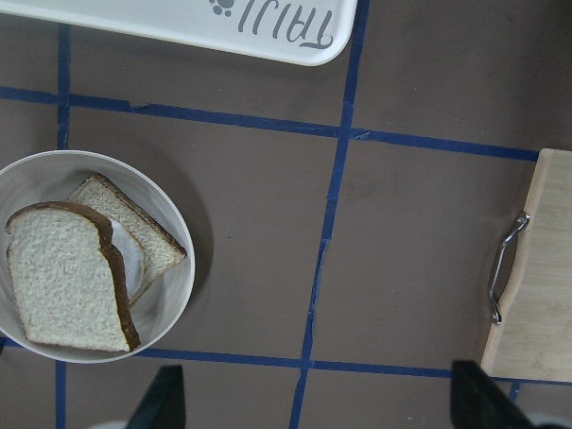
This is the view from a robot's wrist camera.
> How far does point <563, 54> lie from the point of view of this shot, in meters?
0.39 m
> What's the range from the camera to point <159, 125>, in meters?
0.38 m
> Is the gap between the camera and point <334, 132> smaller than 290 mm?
No
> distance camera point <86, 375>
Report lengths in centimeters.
44 cm
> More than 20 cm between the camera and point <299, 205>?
Yes
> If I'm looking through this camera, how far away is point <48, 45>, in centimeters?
36 cm
